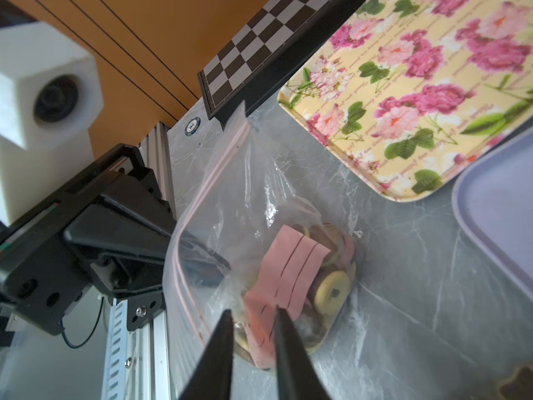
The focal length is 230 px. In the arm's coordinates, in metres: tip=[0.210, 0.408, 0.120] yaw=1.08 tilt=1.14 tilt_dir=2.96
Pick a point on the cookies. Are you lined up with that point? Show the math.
Cookies: pixel (330, 292)
Spot straight below the gripper: (311, 331)
Offset right in the picture ≈ 0.016 m
Offset up in the picture ≈ 0.019 m
Picture right, in the arm's axes = (cos(yaw), sin(yaw)) = (cos(1.08), sin(1.08)) = (0.471, 0.882)
Picture up, in the arm's axes = (-sin(yaw), cos(yaw)) = (-0.882, 0.471)
Move = offset right · picture right + offset up · picture up = 0.016 · (0.471, 0.882) + 0.019 · (-0.882, 0.471) = (-0.009, 0.023) m
New position = tip + move = (0.210, 0.408) + (-0.009, 0.023) = (0.201, 0.431) m
Distance to move = √((-0.009)² + 0.023²) = 0.025 m
Lined up (within 0.02 m)? 0.025 ≥ 0.02, so no
